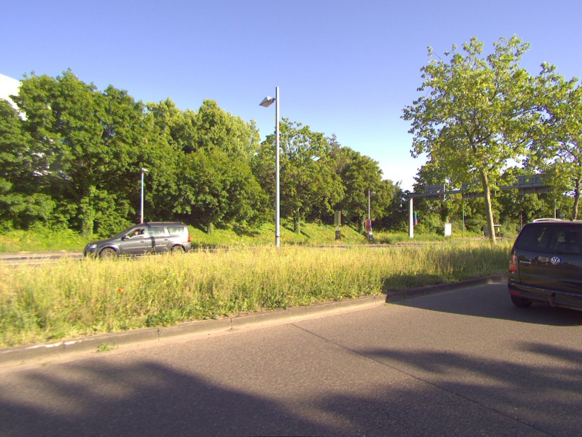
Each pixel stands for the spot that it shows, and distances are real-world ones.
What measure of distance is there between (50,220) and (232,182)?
594 inches

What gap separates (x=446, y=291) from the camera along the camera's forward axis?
7454mm

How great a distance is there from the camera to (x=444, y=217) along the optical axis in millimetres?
64066

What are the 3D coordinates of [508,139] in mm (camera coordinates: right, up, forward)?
(11792, 4106, 19600)

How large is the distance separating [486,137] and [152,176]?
2542cm

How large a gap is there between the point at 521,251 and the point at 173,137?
4408 cm

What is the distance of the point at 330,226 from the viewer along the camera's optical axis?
46.8 meters

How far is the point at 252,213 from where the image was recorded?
135ft

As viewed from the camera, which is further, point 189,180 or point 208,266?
point 189,180

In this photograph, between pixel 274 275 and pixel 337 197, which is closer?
pixel 274 275

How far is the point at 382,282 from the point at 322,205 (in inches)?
1632

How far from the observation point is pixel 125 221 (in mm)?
31652

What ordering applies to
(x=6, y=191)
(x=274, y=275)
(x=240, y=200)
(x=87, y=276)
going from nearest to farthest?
(x=87, y=276) < (x=274, y=275) < (x=6, y=191) < (x=240, y=200)

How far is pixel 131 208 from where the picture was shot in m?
31.8

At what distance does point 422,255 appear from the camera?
968 cm

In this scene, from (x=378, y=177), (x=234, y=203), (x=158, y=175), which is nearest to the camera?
(x=158, y=175)

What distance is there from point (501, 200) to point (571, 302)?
3110 inches

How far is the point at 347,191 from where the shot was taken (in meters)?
45.6

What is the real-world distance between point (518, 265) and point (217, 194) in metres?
28.5

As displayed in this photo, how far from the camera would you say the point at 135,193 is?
34.0 meters

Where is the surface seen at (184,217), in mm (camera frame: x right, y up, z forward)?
(-10780, 31, 36242)

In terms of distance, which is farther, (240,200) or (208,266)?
(240,200)

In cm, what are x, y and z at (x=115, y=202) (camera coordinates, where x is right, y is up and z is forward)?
(-1549, 133, 3147)
